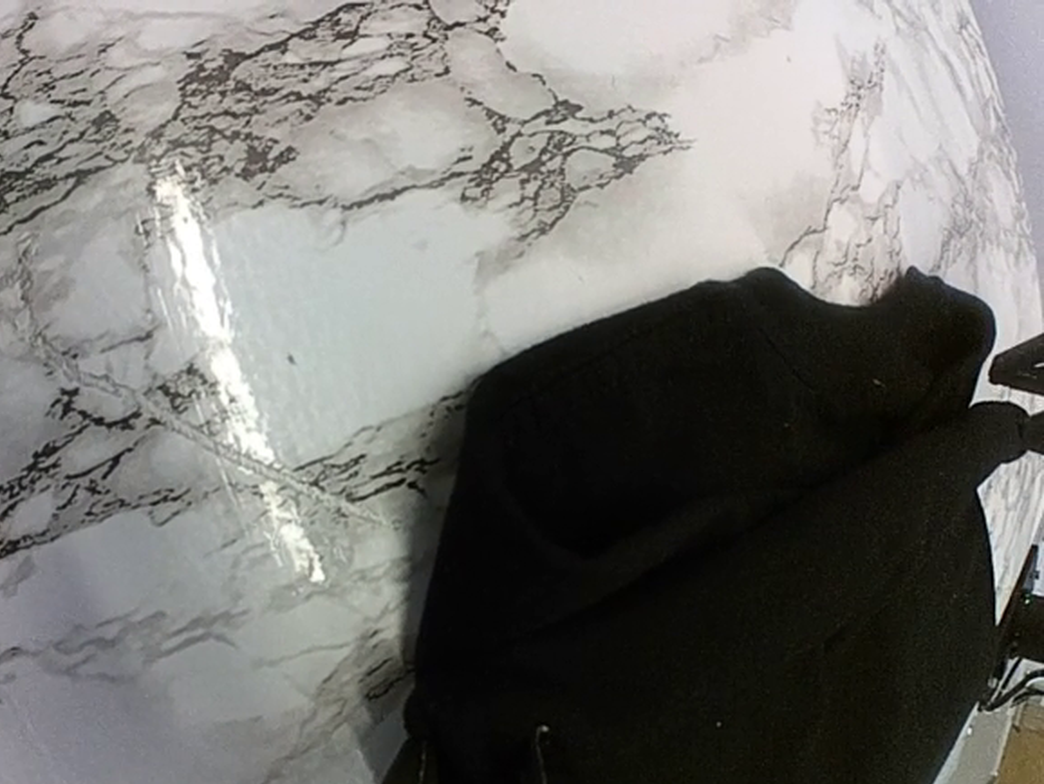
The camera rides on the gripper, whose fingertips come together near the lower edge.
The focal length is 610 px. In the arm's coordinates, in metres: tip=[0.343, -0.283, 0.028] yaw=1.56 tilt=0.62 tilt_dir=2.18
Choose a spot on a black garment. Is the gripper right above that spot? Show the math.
Black garment: pixel (736, 542)
Spot straight below the gripper: (483, 762)
Gap right in the image ≈ 0.074 m
Gap up in the image ≈ 0.026 m
Image right, in the arm's axes = (cos(yaw), sin(yaw)) = (cos(1.56), sin(1.56)) = (0.011, 1.000)
Image up, in the arm's axes = (-sin(yaw), cos(yaw)) = (-1.000, 0.011)
Move = gap right × image right + gap up × image up = 0.074 × (0.011, 1.000) + 0.026 × (-1.000, 0.011) = (-0.025, 0.074) m
New position = tip + move = (0.343, -0.283) + (-0.025, 0.074) = (0.318, -0.209) m
Length of the move = √((-0.025)² + 0.074²) = 0.078 m
Lined up (within 0.02 m)? 0.078 ≥ 0.02, so no
